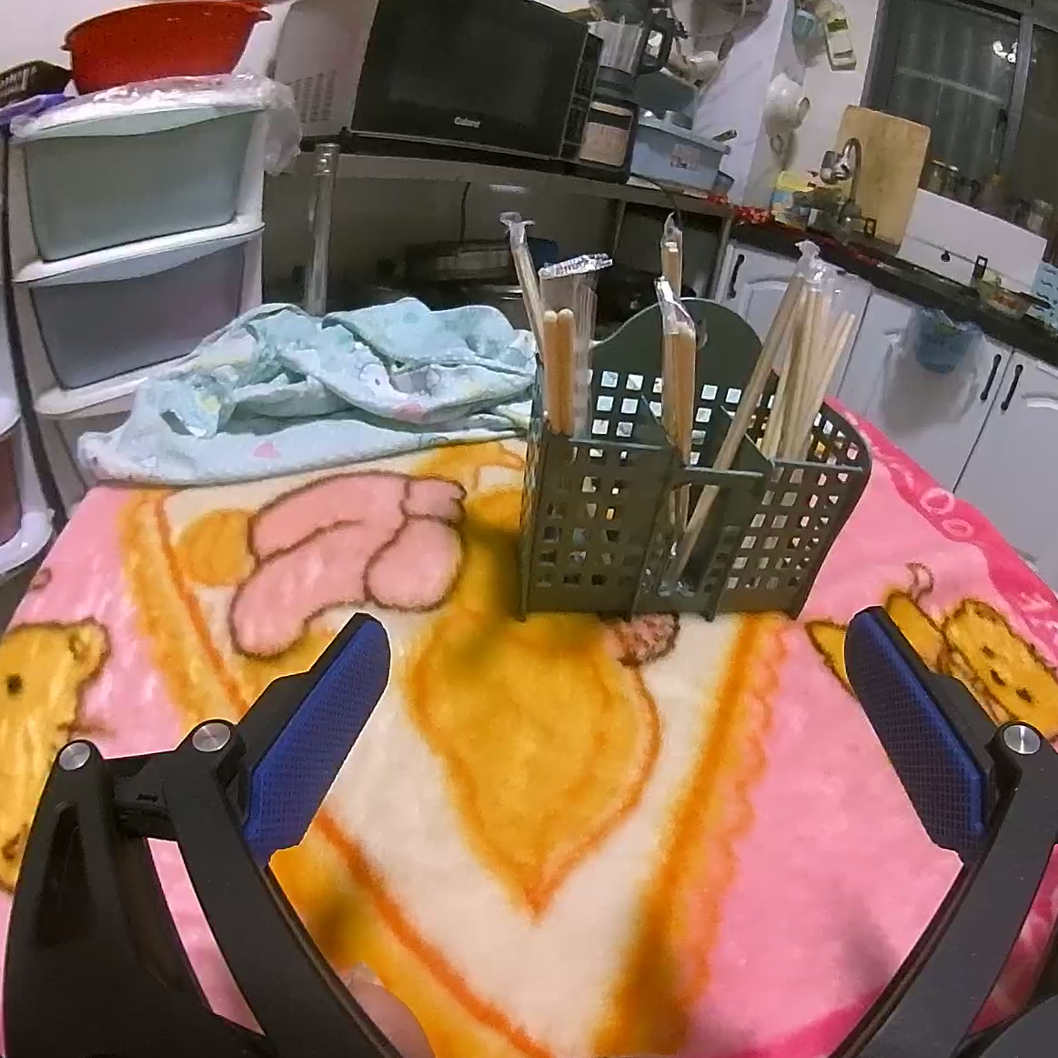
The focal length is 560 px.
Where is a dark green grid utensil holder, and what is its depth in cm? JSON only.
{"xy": [597, 537], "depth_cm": 27.4}
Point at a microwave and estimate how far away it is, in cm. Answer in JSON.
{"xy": [394, 53], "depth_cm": 53.3}
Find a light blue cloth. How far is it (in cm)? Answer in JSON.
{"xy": [288, 389], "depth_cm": 37.5}
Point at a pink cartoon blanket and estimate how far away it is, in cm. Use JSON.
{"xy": [581, 837], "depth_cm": 18.7}
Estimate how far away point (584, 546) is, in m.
0.276
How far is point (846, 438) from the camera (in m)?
0.300
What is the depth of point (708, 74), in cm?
128.0
